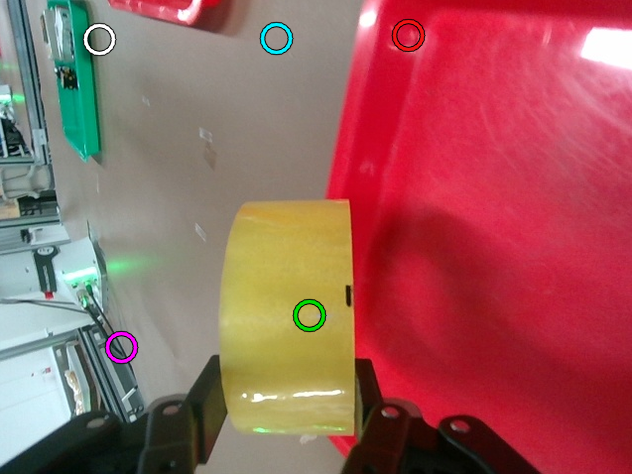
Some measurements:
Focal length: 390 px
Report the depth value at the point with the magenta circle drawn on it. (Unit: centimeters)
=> It's roughly 106.4 cm from the lens.
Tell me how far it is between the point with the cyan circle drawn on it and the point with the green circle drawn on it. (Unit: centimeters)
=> Just about 27.0 cm.
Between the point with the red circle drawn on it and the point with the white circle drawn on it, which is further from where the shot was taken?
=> The point with the white circle drawn on it is farther.
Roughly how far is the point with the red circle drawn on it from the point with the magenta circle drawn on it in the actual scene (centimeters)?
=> Roughly 112.0 cm.
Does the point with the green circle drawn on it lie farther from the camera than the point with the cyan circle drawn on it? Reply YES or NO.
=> NO
